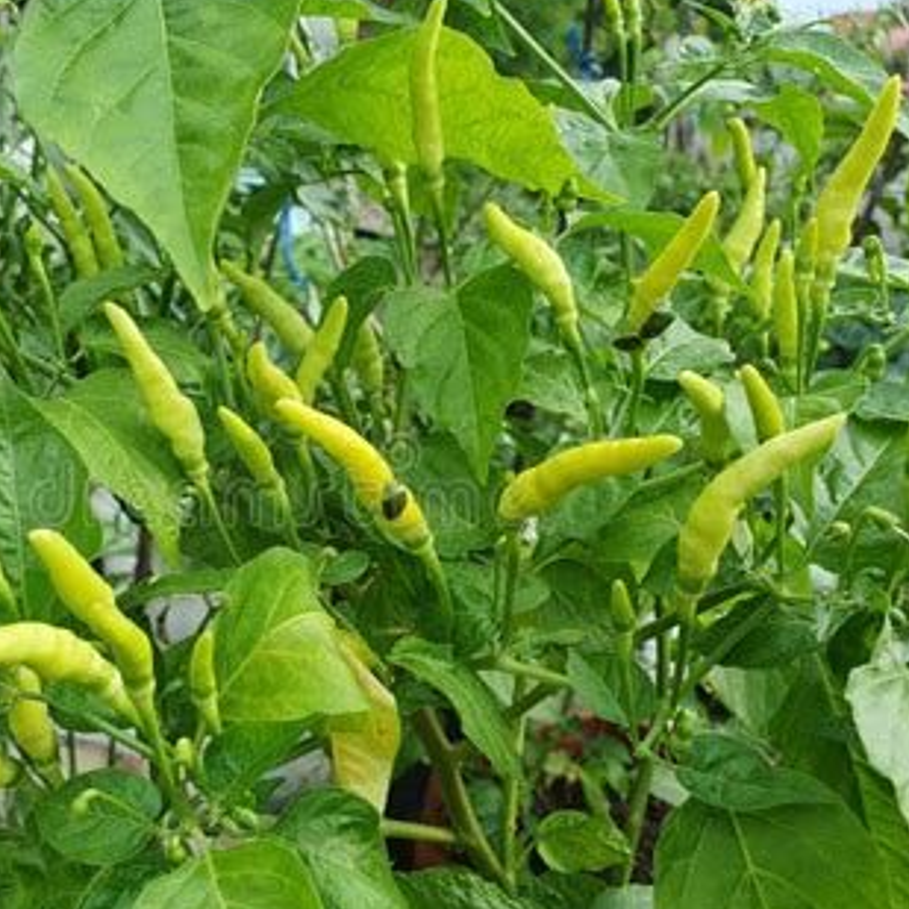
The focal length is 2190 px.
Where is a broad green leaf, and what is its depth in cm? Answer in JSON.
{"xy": [466, 110], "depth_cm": 46.7}
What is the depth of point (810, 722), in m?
0.50
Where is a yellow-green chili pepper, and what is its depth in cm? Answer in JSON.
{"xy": [851, 189], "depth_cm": 48.8}
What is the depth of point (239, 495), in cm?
52.8
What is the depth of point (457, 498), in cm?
50.5
